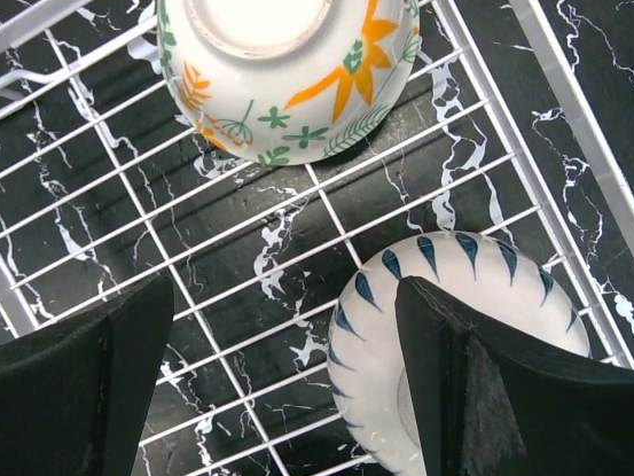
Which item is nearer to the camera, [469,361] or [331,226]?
[469,361]

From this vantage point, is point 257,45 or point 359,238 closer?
point 257,45

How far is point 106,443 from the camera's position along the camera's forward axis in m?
0.098

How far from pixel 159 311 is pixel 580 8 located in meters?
0.253

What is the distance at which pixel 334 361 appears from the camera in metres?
0.187

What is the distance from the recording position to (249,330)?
271 millimetres

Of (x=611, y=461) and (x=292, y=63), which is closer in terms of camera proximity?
(x=611, y=461)

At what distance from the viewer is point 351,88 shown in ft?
0.567

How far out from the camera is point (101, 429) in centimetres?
9.5

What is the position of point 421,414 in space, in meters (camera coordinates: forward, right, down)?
(0.127, 0.029, 0.050)

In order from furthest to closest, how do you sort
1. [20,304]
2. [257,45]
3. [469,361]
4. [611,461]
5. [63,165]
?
[63,165]
[20,304]
[257,45]
[469,361]
[611,461]

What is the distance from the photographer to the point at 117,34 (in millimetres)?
258

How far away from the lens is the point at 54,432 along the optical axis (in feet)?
0.252

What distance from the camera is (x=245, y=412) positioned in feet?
0.910

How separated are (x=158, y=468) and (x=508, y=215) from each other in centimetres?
26.5

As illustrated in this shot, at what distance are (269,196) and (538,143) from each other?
150 millimetres

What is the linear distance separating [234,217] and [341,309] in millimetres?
102

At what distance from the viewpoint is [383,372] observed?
17.5cm

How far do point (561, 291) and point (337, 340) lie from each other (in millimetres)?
89

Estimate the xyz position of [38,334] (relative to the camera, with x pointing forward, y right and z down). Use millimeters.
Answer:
(91, -57, 20)

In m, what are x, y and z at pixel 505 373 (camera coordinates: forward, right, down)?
(0.077, 0.032, 0.023)

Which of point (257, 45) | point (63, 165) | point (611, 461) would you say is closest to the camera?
point (611, 461)

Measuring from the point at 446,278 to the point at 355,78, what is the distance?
0.274 feet
